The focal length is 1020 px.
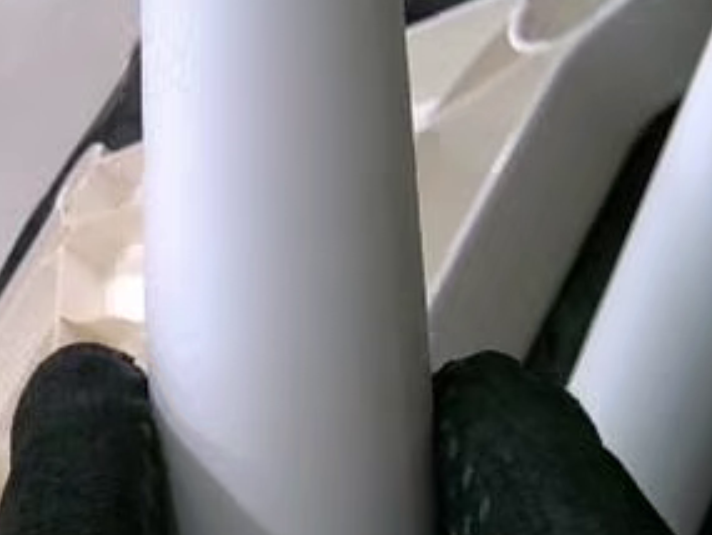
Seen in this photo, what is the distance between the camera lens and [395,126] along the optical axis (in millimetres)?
98

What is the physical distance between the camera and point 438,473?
8.7cm

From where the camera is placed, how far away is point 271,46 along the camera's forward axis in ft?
0.313

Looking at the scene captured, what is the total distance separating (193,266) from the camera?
0.089 metres

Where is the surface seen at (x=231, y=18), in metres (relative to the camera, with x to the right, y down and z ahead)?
(-0.012, -0.023, 0.096)

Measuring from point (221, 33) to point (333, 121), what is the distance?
0.045 ft

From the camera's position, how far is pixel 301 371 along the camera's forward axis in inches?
3.28

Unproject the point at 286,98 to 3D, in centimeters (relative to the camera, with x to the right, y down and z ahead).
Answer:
(-0.7, -1.5, 9.4)

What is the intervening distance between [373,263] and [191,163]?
0.063 feet

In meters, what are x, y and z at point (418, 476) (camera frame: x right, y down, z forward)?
(0.005, 0.017, 0.084)

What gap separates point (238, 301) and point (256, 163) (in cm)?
1.3

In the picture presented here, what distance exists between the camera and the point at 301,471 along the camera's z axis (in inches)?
3.13

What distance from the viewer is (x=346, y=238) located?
0.090m

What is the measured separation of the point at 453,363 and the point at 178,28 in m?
0.041

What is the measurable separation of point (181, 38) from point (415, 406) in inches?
1.63

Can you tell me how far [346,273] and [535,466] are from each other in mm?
24

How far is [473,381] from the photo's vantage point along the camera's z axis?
0.089 meters

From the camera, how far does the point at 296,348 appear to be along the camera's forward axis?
0.276 feet
